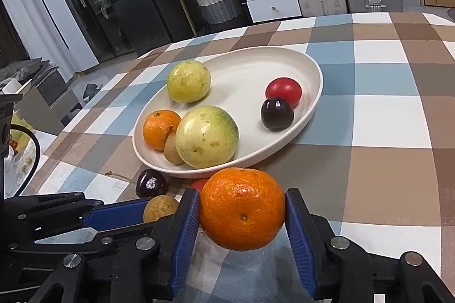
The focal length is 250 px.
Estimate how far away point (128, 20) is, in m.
2.635
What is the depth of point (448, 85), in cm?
22.7
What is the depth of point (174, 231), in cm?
8.6
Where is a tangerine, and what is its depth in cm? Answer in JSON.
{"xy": [242, 214], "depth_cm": 10.9}
